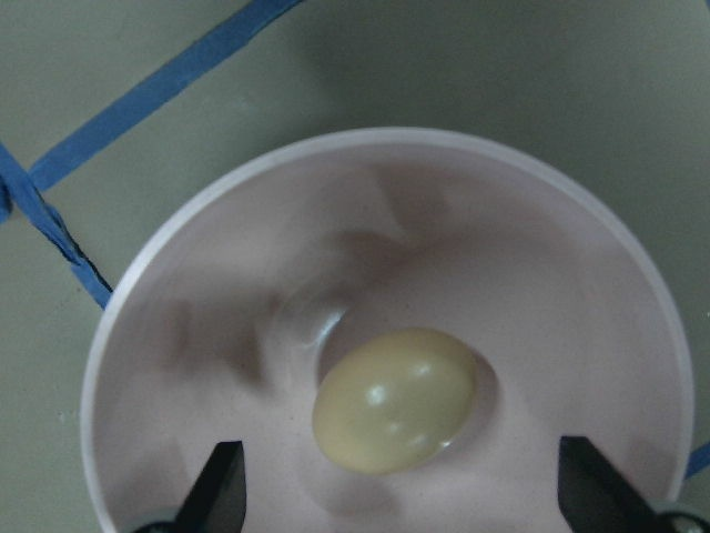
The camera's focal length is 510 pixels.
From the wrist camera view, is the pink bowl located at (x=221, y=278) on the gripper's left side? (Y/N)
Y

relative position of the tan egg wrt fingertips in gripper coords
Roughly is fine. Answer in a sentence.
You'd move 0 mm to the left, 17 mm up and 2 mm forward.

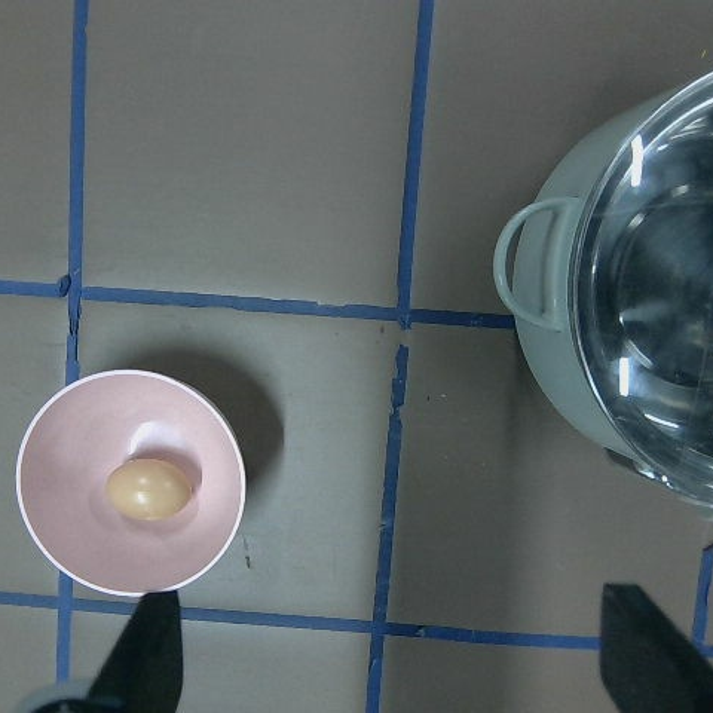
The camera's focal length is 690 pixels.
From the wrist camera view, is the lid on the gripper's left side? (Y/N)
N

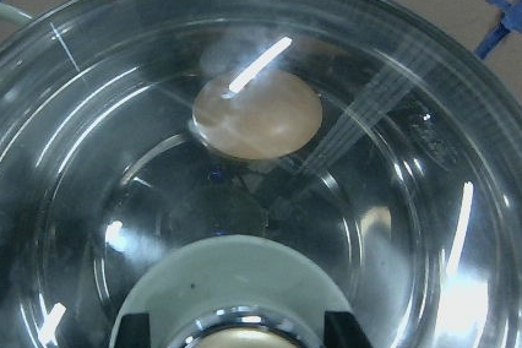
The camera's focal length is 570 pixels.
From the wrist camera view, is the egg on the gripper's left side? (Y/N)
N

